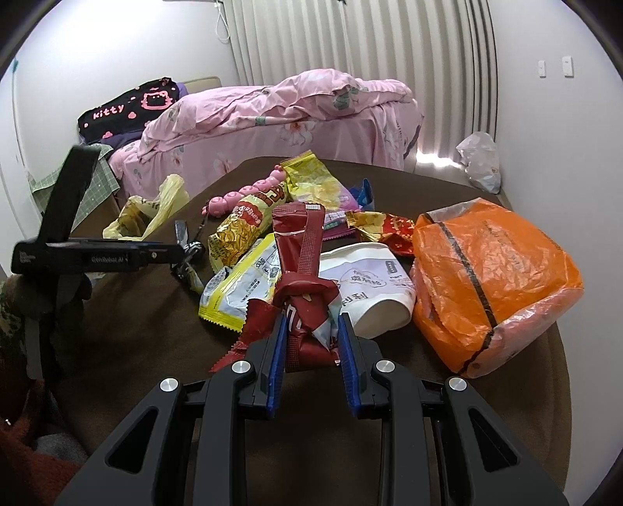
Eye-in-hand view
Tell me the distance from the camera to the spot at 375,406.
From the viewpoint of this photo, the spot at 375,406 is 0.062 metres away.

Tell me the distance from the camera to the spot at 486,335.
From the viewpoint of this photo, the spot at 486,335 is 0.108 metres away.

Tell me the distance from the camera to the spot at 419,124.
From the viewpoint of this photo, the spot at 419,124 is 1.356 metres away.

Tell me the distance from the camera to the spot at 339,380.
From the viewpoint of this photo, the spot at 339,380 is 0.148 metres away.

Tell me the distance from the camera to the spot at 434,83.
From the viewpoint of this photo, the spot at 434,83 is 1.457 metres away.

